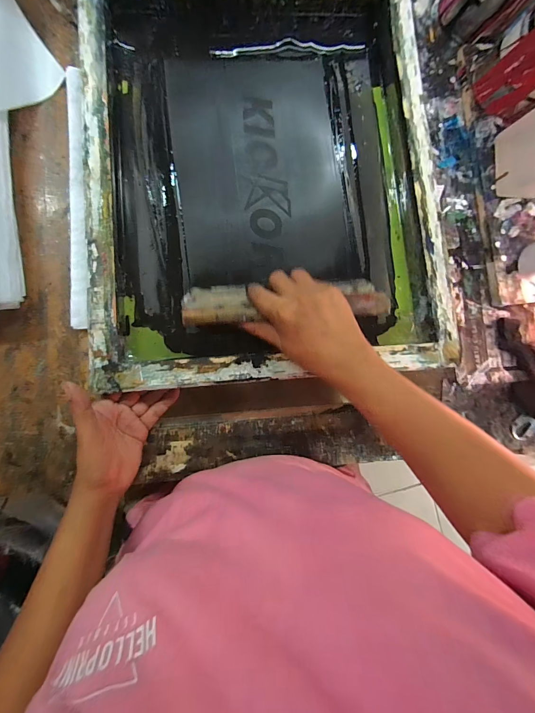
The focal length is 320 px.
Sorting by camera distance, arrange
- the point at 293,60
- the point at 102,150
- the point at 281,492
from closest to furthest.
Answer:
the point at 281,492 < the point at 102,150 < the point at 293,60

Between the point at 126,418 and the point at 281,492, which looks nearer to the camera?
the point at 281,492

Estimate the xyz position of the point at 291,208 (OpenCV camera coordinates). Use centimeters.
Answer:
(3.1, -21.5, 43.2)

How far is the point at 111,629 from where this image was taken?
0.699 feet

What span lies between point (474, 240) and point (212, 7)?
1.649 feet

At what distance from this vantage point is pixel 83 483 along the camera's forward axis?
32.5cm

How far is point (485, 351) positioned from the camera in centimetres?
50.4

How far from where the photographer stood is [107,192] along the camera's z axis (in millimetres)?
343

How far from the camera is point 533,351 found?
51.7cm

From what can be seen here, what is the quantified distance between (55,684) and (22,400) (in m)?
0.296

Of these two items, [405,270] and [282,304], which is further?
[405,270]

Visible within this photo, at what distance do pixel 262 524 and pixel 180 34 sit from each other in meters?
0.611

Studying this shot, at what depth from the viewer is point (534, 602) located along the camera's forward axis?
0.242 metres

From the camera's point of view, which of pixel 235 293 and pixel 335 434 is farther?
pixel 335 434

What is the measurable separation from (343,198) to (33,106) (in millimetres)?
455

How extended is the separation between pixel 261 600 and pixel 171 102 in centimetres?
55.7

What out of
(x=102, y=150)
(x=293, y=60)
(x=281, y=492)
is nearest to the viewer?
(x=281, y=492)

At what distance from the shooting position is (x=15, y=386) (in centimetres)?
37.8

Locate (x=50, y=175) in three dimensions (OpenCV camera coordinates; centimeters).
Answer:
(-30.1, -25.2, 37.4)

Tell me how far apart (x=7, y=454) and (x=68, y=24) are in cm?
60.5

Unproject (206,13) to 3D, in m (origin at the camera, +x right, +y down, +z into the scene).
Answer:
(-0.086, -0.485, 0.375)

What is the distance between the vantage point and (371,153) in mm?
450

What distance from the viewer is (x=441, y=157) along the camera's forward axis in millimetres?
479
